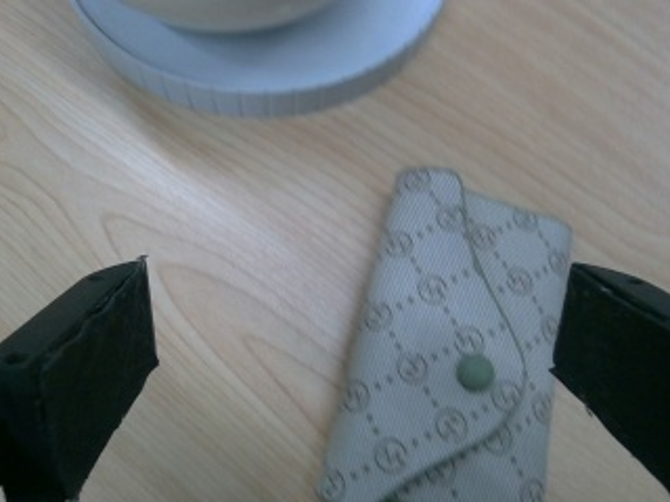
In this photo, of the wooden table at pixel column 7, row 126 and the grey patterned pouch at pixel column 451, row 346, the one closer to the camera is the grey patterned pouch.
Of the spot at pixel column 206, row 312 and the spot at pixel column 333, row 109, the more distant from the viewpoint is the spot at pixel column 333, row 109.
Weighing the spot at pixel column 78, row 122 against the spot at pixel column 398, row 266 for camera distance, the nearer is the spot at pixel column 398, row 266.
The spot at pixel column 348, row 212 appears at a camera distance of 6.7 inches.
